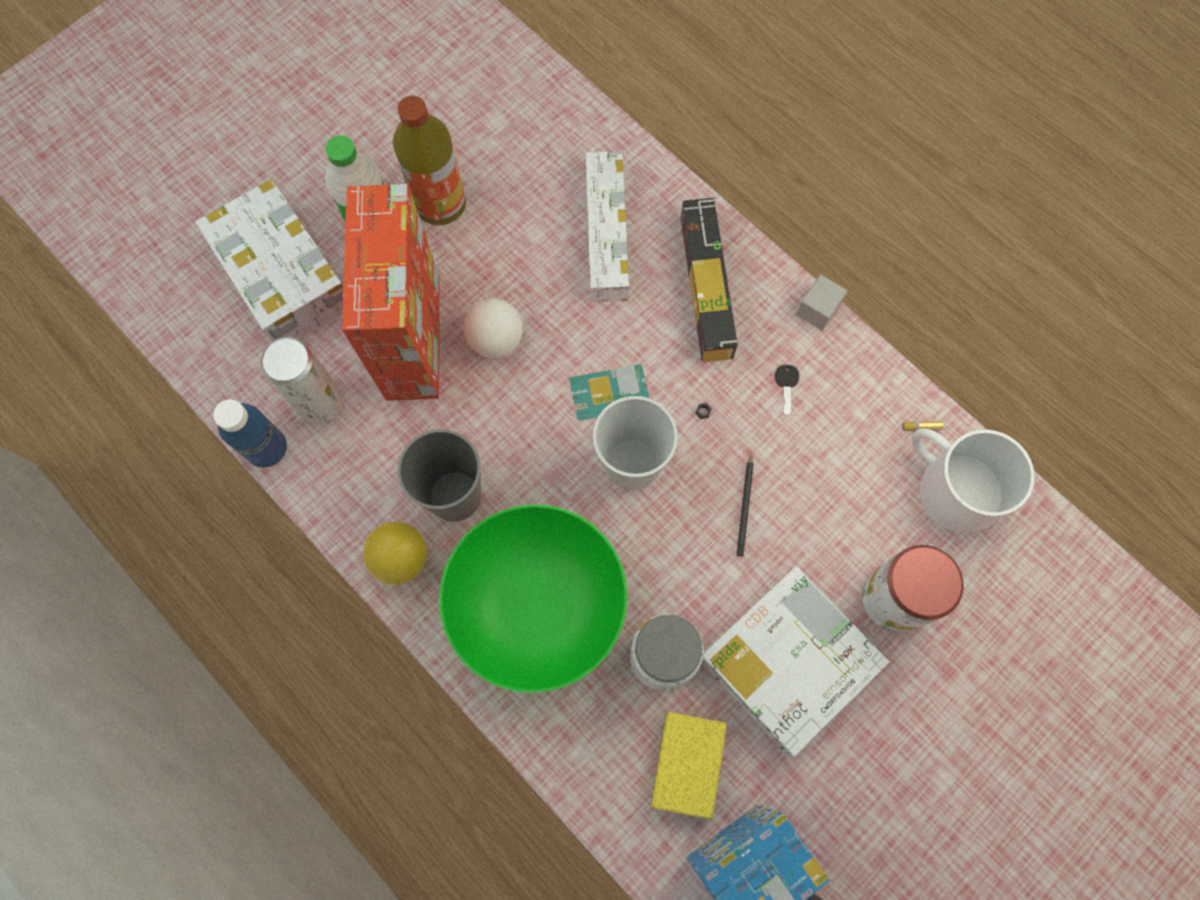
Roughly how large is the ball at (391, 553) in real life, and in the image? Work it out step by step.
Actual size ≈ 6.4 cm
Opposite edges: (363, 553), (426, 553)
Size in the image = 426 - 363 = 63 px
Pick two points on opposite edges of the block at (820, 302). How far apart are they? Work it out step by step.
Actual size ≈ 5.1 cm
Opposite edges: (809, 322), (833, 282)
Size in the image = √((833 - 809)² + (322 - 282)²) = 47 px
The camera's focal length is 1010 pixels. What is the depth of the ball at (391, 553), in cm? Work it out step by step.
Depth = focal length × actual size / size in the image = 1010 × 6.4 / 63 = 102.6 cm
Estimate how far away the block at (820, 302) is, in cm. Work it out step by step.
Depth = focal length × actual size / size in the image = 1010 × 5.1 / 47 = 109.6 cm
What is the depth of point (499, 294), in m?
1.188
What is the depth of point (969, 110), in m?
2.142
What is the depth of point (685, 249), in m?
1.196
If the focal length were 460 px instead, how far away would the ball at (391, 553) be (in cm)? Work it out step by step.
Depth = focal length × actual size / size in the image = 460 × 6.4 / 63 = 46.7 cm
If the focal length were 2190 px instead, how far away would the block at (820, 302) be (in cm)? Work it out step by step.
Depth = focal length × actual size / size in the image = 2190 × 5.1 / 47 = 237.6 cm
